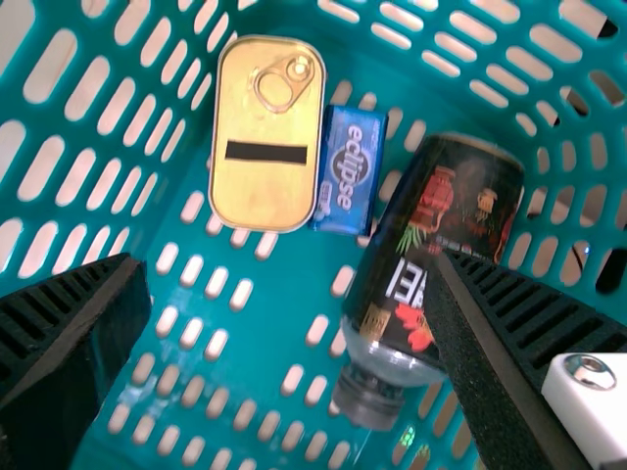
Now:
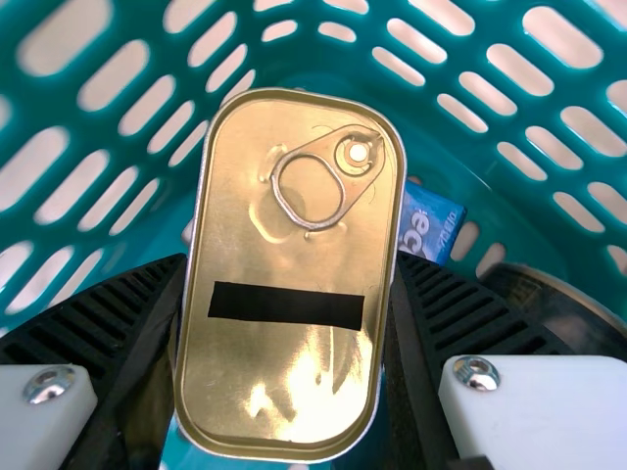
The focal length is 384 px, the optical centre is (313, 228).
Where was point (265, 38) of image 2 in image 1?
[240, 7]
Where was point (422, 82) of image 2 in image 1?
[357, 19]
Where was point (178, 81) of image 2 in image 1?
[191, 44]
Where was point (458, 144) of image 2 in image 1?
[395, 61]
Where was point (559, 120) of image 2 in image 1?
[450, 26]
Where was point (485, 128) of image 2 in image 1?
[409, 45]
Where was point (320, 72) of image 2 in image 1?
[286, 26]
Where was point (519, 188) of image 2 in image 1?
[445, 86]
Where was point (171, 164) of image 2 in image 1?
[192, 106]
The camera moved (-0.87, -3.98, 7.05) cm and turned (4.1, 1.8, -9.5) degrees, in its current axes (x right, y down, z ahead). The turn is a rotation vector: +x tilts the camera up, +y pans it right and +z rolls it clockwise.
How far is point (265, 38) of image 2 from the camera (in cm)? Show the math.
In image 1: (240, 7)
Lens distortion: small
With the camera's turn undone = (240, 7) rotated by (-4.1, -1.8, 9.5) degrees = (265, 32)
Shift in y = 32 - 38 = -6 px, too small to triangulate
Depth by eye ~ 14.8 cm
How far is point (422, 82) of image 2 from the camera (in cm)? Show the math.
In image 1: (357, 19)
Lens distortion: small
With the camera's turn undone = (357, 19) rotated by (-4.1, -1.8, 9.5) degrees = (374, 63)
Shift in x = 374 - 422 = -48 px
Pixels from centre = 374 - 313 = 61 px
Depth = (focal length * move right - pixels from centre * move ahead) / shift = (384 * (-0.87) - 61 * 7.05) / (-48) = (-334.08 - 430.05) / (-48) = -764.13 / (-48) = 15.9 cm
